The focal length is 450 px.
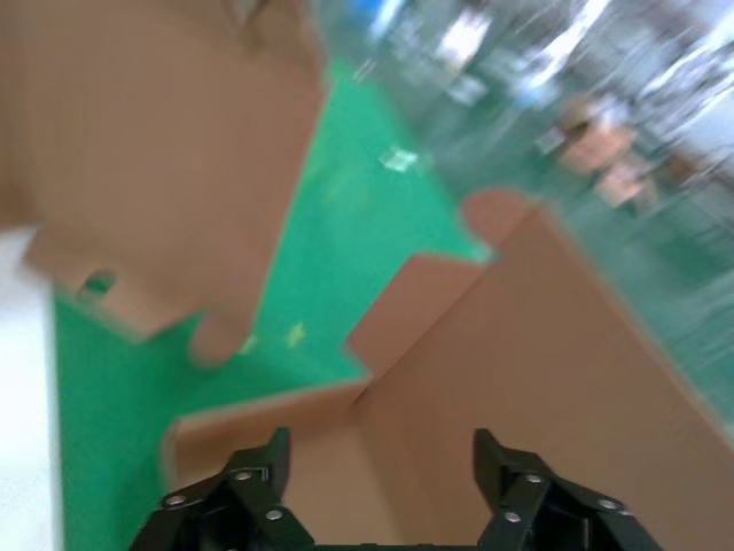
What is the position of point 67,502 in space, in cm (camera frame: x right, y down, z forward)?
(-20.9, 15.5, 30.7)

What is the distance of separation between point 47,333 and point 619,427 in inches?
16.95

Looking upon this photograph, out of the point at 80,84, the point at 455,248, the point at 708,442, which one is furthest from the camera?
the point at 455,248

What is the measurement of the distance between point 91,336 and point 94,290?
4.8 centimetres

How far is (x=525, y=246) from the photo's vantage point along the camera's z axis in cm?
31.6

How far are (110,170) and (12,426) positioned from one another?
8.00 inches

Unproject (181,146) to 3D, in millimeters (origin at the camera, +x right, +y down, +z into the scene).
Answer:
(-138, -97, 330)

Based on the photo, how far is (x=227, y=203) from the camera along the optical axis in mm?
349

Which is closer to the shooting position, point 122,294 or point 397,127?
point 122,294

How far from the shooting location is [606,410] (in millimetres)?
269

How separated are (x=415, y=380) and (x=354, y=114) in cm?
70.5

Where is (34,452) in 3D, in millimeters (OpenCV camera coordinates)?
(-238, 124, 316)

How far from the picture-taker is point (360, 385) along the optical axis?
444mm

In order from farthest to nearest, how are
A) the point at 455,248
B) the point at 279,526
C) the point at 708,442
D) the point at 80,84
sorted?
the point at 455,248, the point at 80,84, the point at 708,442, the point at 279,526

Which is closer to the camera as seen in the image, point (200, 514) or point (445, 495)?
point (200, 514)

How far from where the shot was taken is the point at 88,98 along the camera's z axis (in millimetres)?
325

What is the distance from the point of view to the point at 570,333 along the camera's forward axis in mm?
289

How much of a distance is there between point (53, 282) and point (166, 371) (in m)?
0.127

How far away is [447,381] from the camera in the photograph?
0.376 m

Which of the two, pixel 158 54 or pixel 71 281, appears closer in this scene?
pixel 158 54

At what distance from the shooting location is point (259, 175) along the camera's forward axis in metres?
0.328

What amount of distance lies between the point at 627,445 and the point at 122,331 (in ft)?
1.324

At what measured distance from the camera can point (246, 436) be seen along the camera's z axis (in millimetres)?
388
